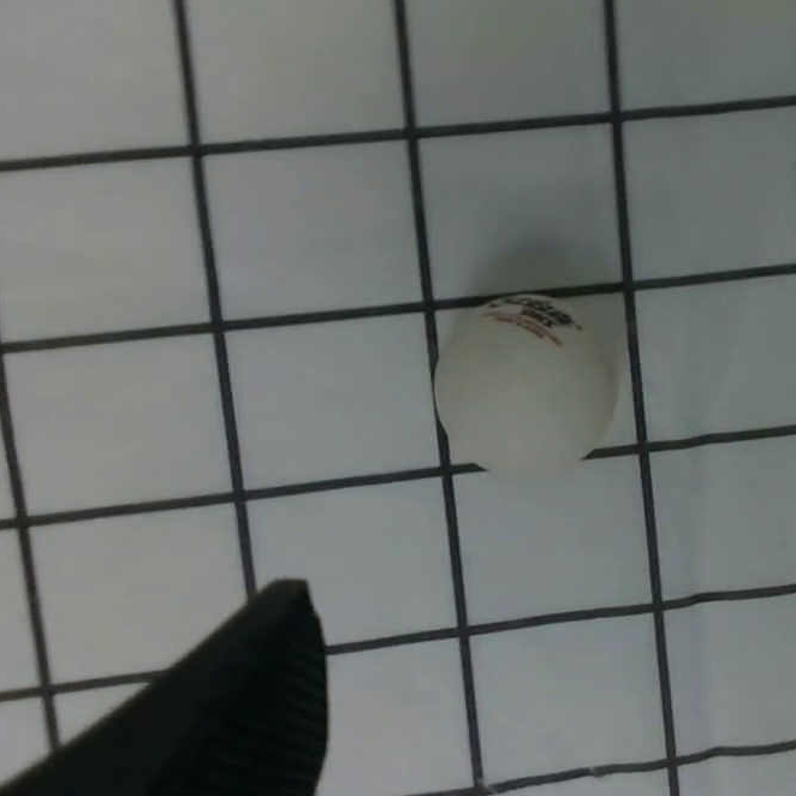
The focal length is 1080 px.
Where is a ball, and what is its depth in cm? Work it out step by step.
Pixel: (526, 382)
Edges: (434, 385), (617, 385)
Size in the image = 617 − 434 = 183 px
Real size ≈ 3.9 cm
Distance = focal length × real size / size in the image = 1080 × 3.9 / 183 = 23.0 cm
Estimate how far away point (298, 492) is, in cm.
25.1
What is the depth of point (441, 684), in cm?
26.0
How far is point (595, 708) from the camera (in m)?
0.265
